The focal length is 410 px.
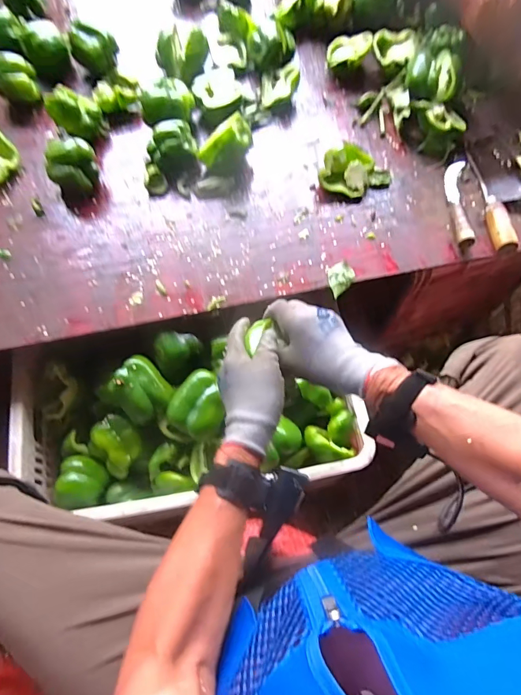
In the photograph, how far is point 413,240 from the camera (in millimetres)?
652

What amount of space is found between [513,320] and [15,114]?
3.206 ft

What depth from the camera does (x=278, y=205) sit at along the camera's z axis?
68.1 cm

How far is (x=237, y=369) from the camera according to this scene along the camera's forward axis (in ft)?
1.392

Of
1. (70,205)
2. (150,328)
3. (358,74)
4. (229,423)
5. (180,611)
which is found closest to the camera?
(180,611)

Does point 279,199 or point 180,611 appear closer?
point 180,611

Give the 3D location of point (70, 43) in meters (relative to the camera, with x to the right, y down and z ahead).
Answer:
(-0.329, -0.524, 0.772)

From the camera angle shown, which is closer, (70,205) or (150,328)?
(150,328)

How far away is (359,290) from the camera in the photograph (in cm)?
95.9

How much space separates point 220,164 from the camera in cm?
67.6

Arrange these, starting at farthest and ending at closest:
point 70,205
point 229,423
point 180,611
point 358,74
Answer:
point 358,74, point 70,205, point 229,423, point 180,611

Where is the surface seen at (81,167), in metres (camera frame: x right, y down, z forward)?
(-0.272, -0.271, 0.661)

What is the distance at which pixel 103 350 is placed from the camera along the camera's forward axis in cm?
62.1

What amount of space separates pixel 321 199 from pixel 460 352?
1.081ft

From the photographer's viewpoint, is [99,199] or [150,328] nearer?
[150,328]

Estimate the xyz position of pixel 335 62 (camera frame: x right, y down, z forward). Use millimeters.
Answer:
(139, -521, 799)

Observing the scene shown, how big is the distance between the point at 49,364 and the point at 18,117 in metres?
0.460

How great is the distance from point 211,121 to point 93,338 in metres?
0.434

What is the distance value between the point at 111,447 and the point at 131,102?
23.21 inches

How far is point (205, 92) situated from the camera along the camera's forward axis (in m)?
0.733

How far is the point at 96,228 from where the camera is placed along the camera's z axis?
661 millimetres

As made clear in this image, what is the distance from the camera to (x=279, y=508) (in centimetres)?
37.8

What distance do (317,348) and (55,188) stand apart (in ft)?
1.798
